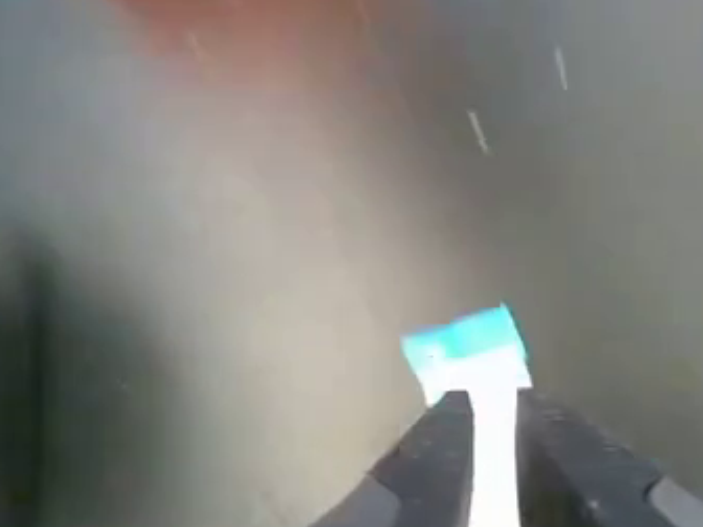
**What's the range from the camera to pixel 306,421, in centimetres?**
22.4 centimetres

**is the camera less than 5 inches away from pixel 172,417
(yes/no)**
no

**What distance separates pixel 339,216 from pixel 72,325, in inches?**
4.3 inches

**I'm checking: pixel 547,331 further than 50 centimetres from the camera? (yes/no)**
no

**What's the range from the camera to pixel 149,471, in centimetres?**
23.5 centimetres

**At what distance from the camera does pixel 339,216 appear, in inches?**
9.4 inches

